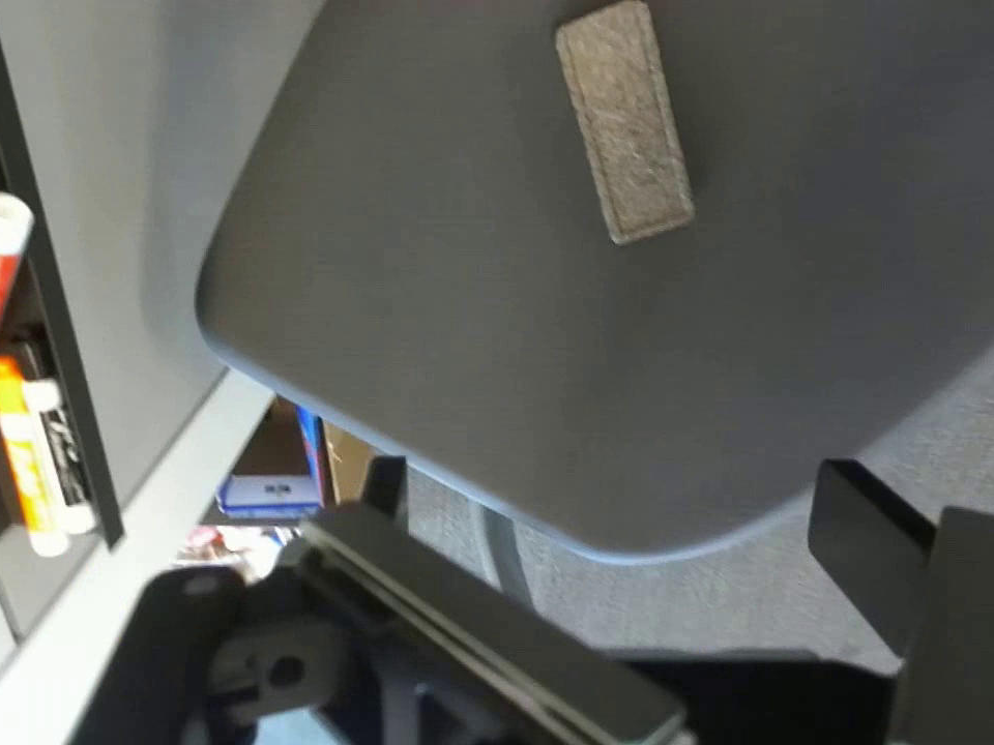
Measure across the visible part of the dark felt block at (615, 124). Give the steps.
Actual span ≈ 5.2 cm
Opposite edges: (581, 134), (671, 109)
Apparent span = √((671 - 581)² + (134 - 109)²) = 93 px
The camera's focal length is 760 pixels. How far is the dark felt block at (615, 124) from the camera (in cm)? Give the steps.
Distance from the camera = focal length × actual span / apparent span = 760 × 5.2 / 93 = 42.5 cm
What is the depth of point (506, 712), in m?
0.079
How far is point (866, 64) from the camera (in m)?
0.423
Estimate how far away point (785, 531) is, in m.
1.517
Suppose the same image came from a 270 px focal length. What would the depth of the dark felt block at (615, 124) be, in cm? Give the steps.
Distance from the camera = focal length × actual span / apparent span = 270 × 5.2 / 93 = 15.1 cm
